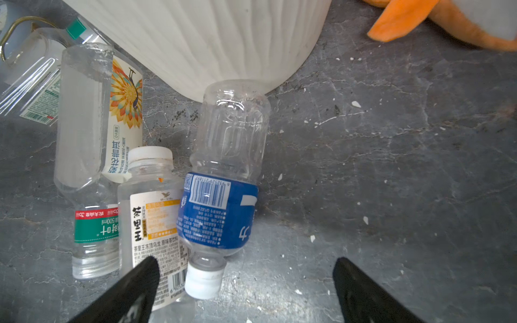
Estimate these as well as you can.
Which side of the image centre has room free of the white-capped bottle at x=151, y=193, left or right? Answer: right
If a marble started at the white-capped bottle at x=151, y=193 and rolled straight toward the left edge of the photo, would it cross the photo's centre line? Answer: no
